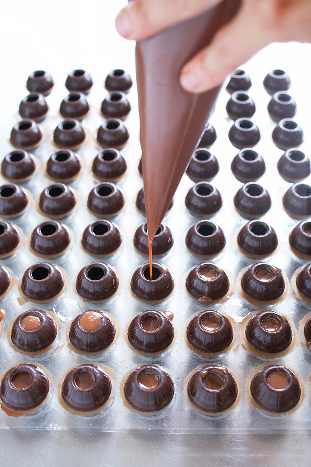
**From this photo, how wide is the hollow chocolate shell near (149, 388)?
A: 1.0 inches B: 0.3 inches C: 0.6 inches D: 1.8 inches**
A

